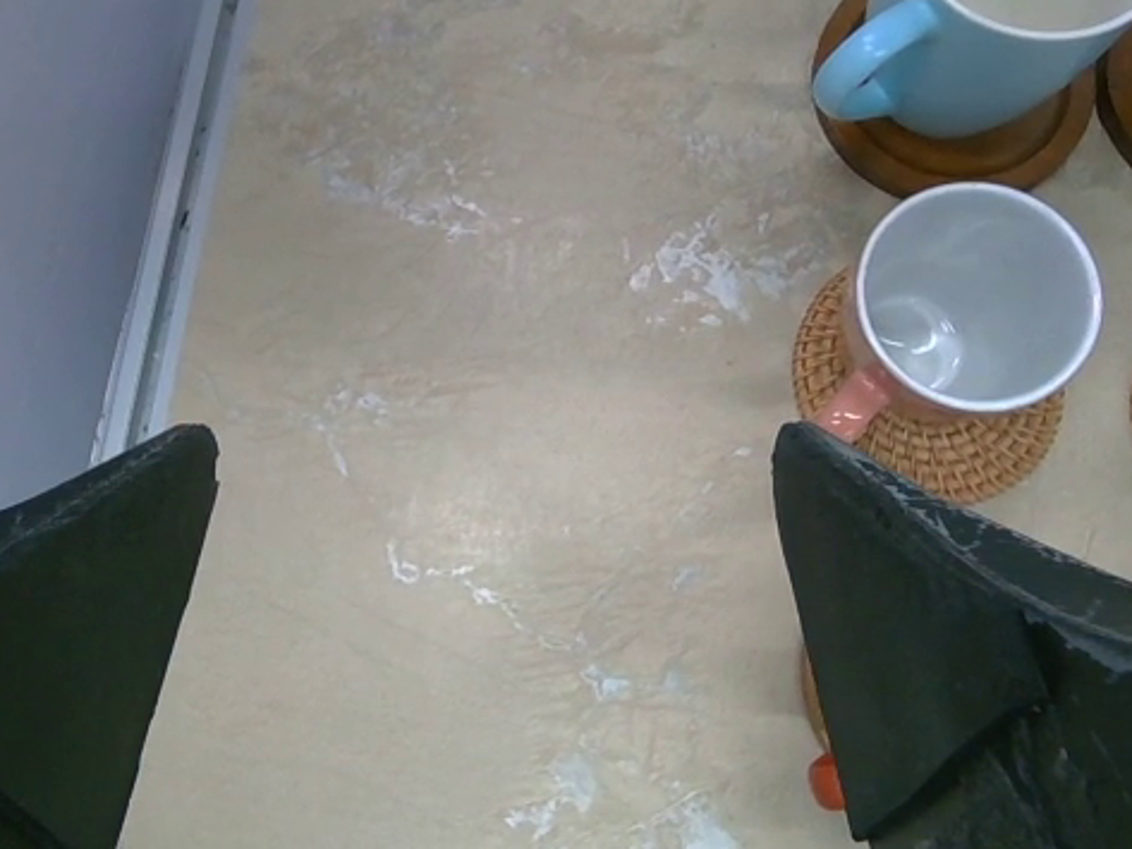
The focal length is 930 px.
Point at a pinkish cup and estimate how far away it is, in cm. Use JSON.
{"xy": [975, 290], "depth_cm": 32.1}
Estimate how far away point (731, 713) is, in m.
0.33
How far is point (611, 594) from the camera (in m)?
0.35
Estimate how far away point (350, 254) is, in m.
0.40
